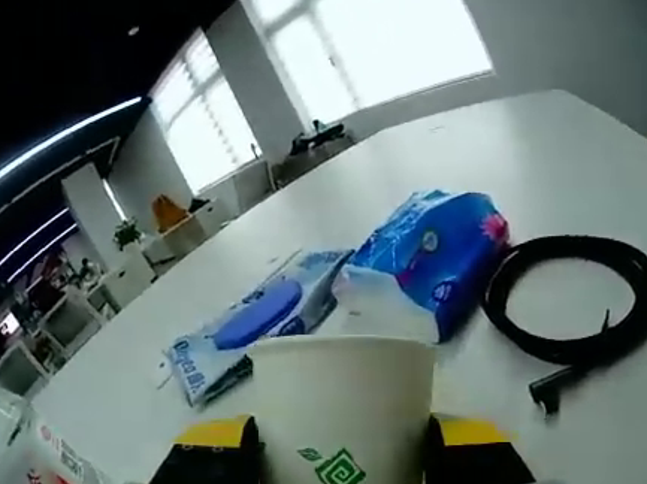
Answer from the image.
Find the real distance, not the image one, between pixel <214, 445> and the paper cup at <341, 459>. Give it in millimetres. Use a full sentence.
From pixel <214, 445> to the paper cup at <341, 459> it is 39 mm.
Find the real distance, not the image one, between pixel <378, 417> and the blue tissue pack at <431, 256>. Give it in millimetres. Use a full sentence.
From pixel <378, 417> to the blue tissue pack at <431, 256> it is 151 mm.
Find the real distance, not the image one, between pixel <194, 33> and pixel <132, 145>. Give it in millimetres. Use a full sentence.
From pixel <194, 33> to pixel <132, 145> it is 2356 mm.
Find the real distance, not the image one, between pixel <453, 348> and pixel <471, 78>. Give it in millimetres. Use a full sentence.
From pixel <453, 348> to pixel <471, 78> it is 2212 mm.
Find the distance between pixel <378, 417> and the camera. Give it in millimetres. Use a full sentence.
Seen from the camera, pixel <378, 417> lies at a depth of 81 mm.
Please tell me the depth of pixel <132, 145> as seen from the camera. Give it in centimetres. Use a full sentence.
Seen from the camera, pixel <132, 145> lies at a depth of 435.4 cm.
